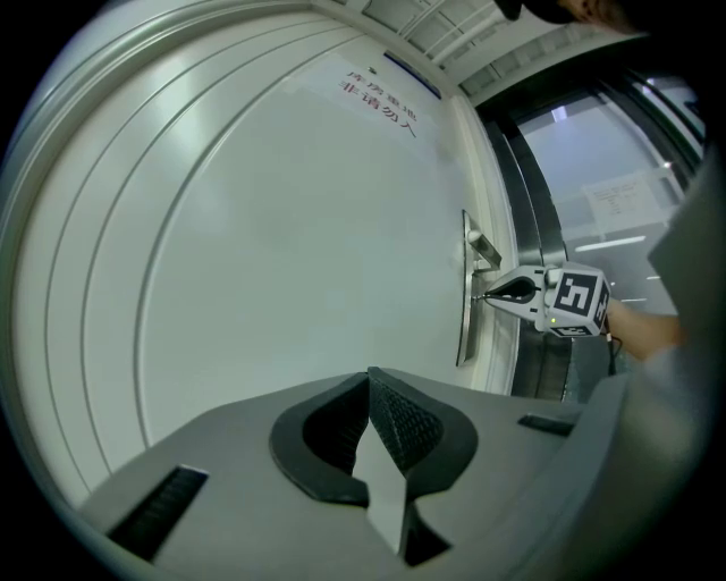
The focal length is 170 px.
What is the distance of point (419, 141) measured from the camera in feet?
0.945

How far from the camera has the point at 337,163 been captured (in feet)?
0.614

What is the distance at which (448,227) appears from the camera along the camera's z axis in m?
0.301

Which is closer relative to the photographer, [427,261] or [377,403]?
[377,403]

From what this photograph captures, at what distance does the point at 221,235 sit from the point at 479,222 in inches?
20.12

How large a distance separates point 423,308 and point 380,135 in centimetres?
29.4

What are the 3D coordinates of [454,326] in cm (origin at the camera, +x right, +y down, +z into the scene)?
(16.2, 7.1, 28.6)

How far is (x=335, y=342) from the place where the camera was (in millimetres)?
172

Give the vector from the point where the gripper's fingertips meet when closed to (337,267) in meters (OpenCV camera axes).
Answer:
(-0.037, -0.075, 0.070)

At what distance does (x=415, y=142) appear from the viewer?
28.1 cm

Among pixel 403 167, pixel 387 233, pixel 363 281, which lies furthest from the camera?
pixel 403 167

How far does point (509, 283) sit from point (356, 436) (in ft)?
1.062

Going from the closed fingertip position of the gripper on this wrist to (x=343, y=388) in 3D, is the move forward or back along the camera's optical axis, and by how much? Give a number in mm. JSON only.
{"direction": "back", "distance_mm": 27}

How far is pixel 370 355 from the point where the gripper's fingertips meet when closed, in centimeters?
8.7

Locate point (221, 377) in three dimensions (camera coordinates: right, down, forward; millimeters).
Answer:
(-126, 79, 114)

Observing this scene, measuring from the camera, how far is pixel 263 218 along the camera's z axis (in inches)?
5.63

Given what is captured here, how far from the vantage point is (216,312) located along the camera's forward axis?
0.386 feet

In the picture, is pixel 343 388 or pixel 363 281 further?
pixel 363 281

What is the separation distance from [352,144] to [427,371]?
0.356 m

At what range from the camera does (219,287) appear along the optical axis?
0.121 metres

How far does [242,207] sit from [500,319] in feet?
1.601

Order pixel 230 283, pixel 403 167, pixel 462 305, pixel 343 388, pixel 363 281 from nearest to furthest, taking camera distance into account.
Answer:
pixel 343 388
pixel 230 283
pixel 363 281
pixel 403 167
pixel 462 305

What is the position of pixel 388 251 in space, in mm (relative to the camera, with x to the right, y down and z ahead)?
(31, -47, 218)

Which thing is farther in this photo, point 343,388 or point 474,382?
point 474,382

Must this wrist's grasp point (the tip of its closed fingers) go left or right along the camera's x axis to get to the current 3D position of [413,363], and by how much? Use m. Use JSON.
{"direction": "right", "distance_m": 0.062}

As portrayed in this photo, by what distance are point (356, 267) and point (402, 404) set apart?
146 mm

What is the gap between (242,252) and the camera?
132mm
